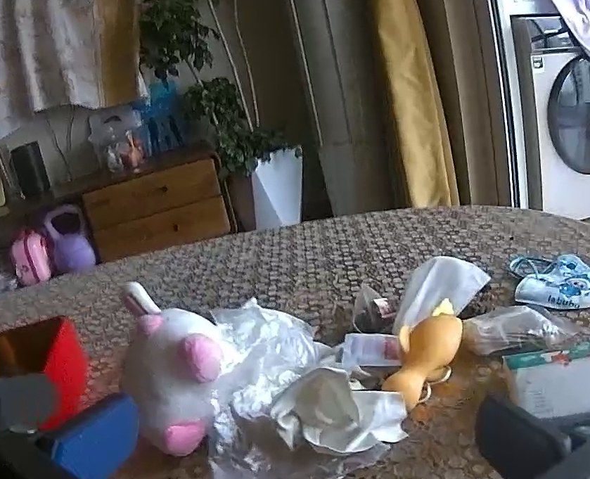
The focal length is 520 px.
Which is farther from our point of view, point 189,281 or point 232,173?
point 232,173

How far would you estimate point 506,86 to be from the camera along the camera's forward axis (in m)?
1.57

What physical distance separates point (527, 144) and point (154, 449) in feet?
5.67

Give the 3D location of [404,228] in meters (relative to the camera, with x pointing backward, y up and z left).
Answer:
(-0.753, 0.017, -0.159)

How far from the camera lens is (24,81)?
5.873ft

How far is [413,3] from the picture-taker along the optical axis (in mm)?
1612

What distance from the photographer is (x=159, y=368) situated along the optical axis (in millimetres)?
356

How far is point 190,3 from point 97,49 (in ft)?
1.35

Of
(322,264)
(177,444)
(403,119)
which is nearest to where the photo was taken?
(177,444)

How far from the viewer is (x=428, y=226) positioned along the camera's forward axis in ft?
2.41

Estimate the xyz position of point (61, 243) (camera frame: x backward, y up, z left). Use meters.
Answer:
(-1.832, -0.005, 0.877)

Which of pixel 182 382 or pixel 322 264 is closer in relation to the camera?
pixel 182 382

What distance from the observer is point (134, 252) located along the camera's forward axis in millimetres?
1884

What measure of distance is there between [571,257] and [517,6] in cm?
145.1

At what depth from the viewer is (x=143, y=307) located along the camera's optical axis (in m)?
0.40

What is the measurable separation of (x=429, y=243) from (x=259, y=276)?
0.23 m

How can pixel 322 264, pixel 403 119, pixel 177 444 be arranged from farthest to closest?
pixel 403 119 → pixel 322 264 → pixel 177 444

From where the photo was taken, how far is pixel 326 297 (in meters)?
0.59

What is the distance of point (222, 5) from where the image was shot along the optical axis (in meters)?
1.86

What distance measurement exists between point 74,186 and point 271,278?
4.957 feet

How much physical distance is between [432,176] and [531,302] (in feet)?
4.41

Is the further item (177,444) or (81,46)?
(81,46)

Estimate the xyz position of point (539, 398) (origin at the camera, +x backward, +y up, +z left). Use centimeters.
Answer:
(-32.3, -10.8, -16.9)
